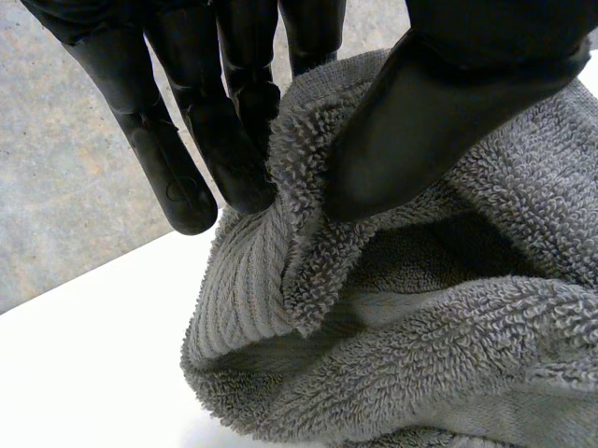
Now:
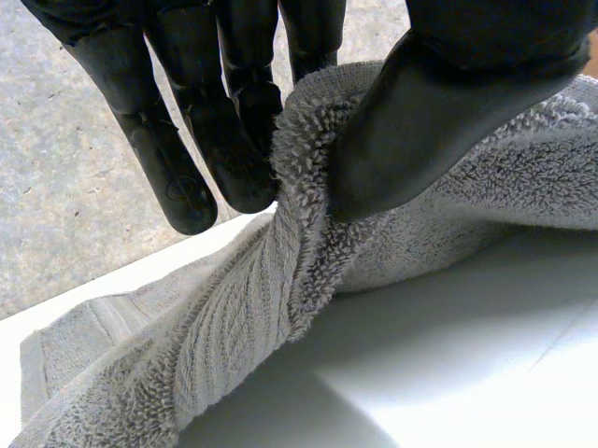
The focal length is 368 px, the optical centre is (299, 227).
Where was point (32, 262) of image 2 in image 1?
[137, 209]
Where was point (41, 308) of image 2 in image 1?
[148, 247]
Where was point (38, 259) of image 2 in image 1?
[142, 206]
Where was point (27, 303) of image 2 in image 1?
[136, 243]
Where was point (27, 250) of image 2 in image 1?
[133, 198]
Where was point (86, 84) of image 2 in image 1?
hidden
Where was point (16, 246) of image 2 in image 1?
[125, 195]
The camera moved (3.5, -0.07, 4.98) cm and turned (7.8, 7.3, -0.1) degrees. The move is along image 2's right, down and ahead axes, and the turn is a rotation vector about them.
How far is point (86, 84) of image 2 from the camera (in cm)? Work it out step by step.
Same point in image 1: hidden, so can't triangulate
Depth ≈ 52.1 cm
